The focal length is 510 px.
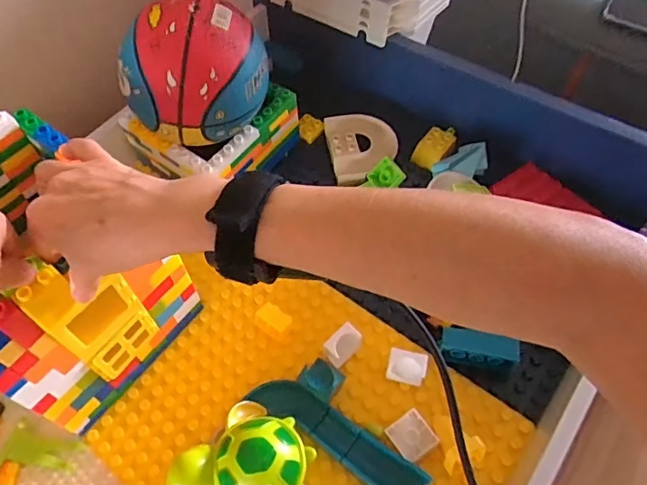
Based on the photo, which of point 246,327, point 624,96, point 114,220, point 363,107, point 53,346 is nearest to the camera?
point 114,220

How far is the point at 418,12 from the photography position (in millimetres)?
586

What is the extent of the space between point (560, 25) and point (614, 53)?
0.156 metres

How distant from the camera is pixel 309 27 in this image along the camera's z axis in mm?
650

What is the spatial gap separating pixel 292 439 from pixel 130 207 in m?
0.231

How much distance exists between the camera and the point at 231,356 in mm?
487

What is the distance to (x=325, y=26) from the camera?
63.5 cm

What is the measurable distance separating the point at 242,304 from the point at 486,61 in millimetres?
683

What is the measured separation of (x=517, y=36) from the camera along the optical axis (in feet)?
2.781

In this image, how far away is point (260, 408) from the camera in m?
0.446

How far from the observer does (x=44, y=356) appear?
1.151ft

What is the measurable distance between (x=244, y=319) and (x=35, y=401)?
198 millimetres

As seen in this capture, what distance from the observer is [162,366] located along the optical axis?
1.576 feet

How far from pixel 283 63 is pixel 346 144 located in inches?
7.27

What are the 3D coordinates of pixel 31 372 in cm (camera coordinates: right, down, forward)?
(-20.8, 9.2, 34.7)

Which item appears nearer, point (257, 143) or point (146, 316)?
point (146, 316)

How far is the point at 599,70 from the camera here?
0.903 m

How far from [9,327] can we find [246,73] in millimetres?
294

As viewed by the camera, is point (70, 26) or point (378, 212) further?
point (70, 26)

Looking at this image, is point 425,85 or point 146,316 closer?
point 146,316

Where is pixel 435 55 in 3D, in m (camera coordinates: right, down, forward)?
(0.128, -0.217, 0.590)

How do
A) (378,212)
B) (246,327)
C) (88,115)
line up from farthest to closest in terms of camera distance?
(88,115), (246,327), (378,212)

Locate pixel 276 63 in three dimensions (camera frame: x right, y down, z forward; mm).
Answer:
(-68, -254, 706)
